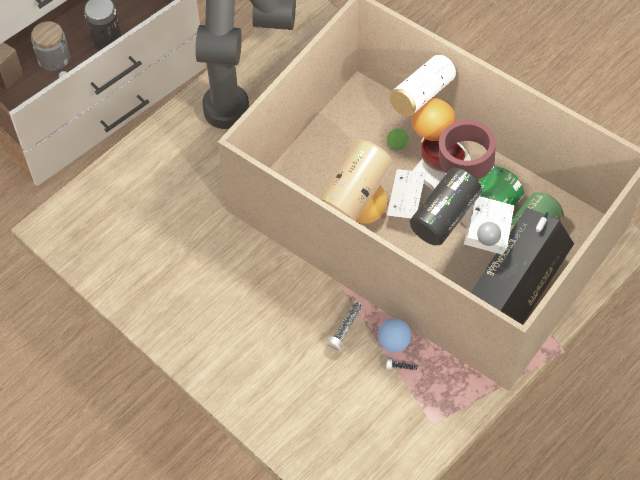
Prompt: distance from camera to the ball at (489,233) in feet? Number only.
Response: 7.2

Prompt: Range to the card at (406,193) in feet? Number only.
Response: 7.9

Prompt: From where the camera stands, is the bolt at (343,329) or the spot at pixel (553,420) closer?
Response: bolt at (343,329)

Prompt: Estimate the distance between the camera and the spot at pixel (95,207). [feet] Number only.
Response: 8.1

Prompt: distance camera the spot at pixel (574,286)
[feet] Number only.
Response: 7.4

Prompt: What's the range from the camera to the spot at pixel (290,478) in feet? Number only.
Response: 7.2

